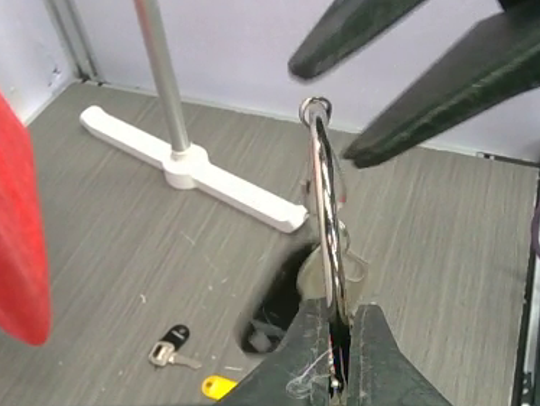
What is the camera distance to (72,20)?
915mm

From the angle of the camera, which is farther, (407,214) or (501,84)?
(407,214)

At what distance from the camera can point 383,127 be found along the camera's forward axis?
0.141 metres

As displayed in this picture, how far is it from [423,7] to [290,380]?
2.237 ft

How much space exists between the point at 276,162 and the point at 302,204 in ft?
0.279

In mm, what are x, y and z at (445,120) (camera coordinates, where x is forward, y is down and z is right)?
(133, -20, 42)

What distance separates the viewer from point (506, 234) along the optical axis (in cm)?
63.3

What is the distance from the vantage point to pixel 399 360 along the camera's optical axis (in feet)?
0.320

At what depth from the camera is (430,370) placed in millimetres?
526

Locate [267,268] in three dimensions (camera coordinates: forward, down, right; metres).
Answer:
(0.637, 0.073, -0.002)

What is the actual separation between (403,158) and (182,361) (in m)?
0.383

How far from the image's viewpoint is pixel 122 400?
0.545 meters

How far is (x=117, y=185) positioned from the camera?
75.8 centimetres

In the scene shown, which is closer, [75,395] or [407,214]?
[75,395]

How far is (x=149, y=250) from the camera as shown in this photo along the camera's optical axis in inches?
26.57

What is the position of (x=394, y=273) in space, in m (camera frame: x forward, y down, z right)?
(0.612, 0.078, 0.138)

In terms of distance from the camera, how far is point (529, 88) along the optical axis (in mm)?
127

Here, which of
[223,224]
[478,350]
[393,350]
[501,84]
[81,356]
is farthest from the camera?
[223,224]

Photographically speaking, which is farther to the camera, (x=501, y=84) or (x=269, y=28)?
(x=269, y=28)

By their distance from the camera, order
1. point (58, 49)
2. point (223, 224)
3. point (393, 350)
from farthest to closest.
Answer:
1. point (58, 49)
2. point (223, 224)
3. point (393, 350)

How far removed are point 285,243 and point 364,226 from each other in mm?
96

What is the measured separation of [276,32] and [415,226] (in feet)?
1.100

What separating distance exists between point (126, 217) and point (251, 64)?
0.297 metres
